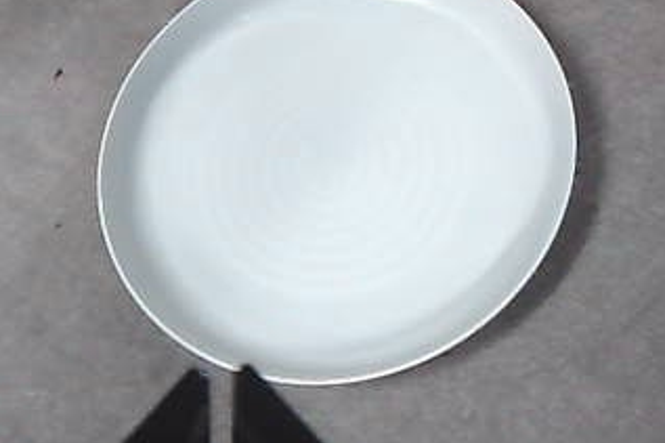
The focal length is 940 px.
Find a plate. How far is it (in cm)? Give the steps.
Location: (336, 164)
Opposite edges: (99, 164), (573, 164)
Apparent span = 573 - 99 = 474 px
True span ≈ 18.3 cm
Depth = focal length · true span / apparent span = 940 · 18.3 / 474 = 36.3 cm
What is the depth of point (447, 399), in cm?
33.0
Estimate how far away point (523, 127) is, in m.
0.35
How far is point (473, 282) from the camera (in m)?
0.34
